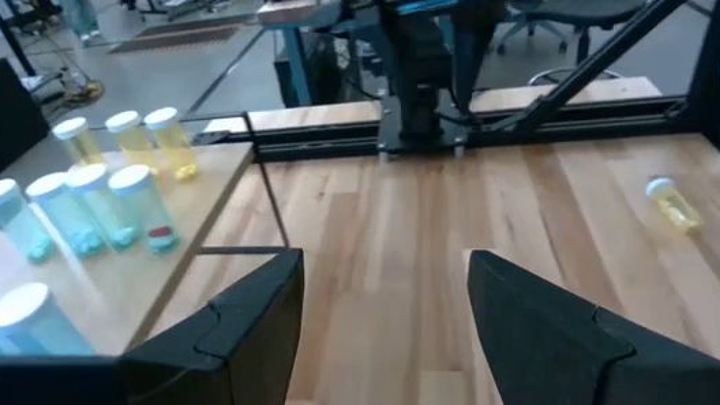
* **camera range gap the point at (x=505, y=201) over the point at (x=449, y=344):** 5.5 inches.
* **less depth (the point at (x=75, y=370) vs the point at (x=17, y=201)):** The point at (x=75, y=370).
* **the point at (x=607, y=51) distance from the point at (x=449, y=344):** 15.7 inches.
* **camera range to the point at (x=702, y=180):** 19.7 inches.
